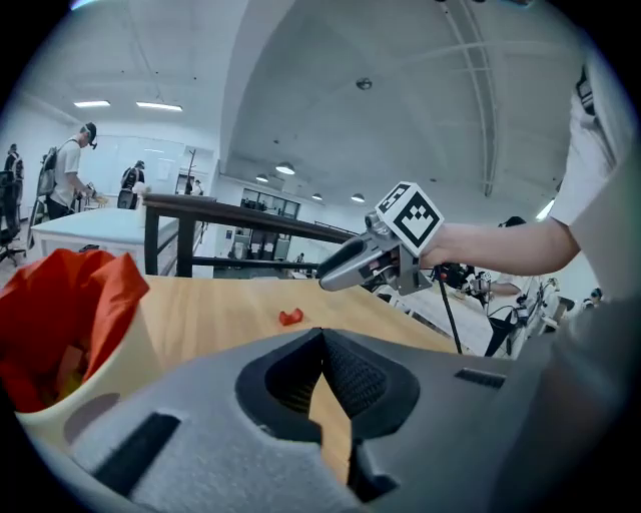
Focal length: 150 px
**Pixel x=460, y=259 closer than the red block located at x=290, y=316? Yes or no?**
yes

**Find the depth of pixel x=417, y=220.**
It's roughly 164 millimetres from the lens.

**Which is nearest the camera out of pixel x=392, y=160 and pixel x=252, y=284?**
That would be pixel x=252, y=284.

